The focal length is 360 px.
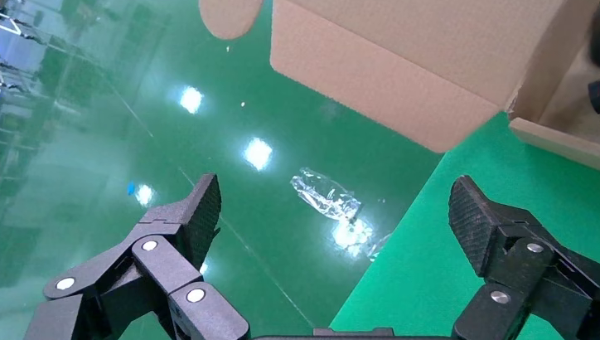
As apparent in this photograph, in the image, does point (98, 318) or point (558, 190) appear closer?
point (98, 318)

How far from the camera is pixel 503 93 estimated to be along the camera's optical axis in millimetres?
211

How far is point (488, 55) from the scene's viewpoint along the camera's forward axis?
207 mm

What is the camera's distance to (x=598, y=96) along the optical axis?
0.700 ft

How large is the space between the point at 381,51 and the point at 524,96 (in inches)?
3.71

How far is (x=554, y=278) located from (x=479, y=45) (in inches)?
6.05

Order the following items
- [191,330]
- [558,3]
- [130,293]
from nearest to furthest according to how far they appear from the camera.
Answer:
[191,330]
[130,293]
[558,3]

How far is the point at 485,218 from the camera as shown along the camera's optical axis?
123 millimetres

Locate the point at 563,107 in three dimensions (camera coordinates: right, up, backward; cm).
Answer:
(18.1, 4.3, -23.8)

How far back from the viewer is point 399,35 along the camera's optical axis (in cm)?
21.1

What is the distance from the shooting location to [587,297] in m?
0.091

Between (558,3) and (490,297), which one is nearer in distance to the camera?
(490,297)

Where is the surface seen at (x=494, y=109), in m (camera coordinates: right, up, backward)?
(0.119, 0.037, -0.214)

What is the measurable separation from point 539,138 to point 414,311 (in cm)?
16.4

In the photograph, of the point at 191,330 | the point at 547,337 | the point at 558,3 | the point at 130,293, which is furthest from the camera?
the point at 547,337

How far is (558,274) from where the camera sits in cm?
10.0

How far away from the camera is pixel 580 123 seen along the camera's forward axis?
0.231m

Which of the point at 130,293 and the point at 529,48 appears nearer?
the point at 130,293

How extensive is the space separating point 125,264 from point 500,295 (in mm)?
100

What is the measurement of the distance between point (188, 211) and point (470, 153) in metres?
0.234

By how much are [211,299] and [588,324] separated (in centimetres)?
10.0

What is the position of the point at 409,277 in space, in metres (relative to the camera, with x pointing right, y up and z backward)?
(0.092, -0.089, -0.297)

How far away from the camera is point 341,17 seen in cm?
21.4
